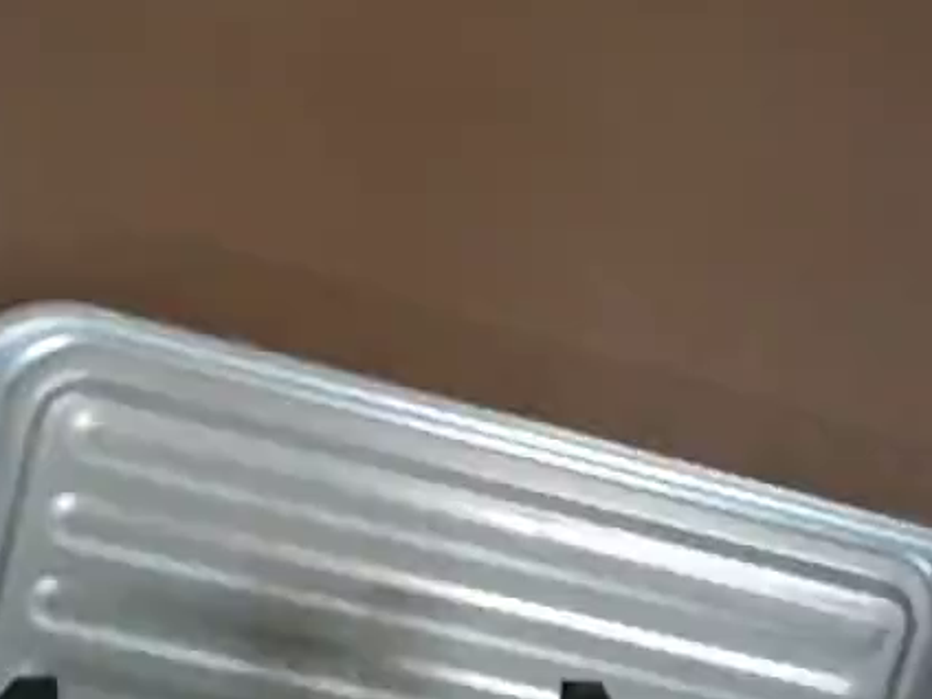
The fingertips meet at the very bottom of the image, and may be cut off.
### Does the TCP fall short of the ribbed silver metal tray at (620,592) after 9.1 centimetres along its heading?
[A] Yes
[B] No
B

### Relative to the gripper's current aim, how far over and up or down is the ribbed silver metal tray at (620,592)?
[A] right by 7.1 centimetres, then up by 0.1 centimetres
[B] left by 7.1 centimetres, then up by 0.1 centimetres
A

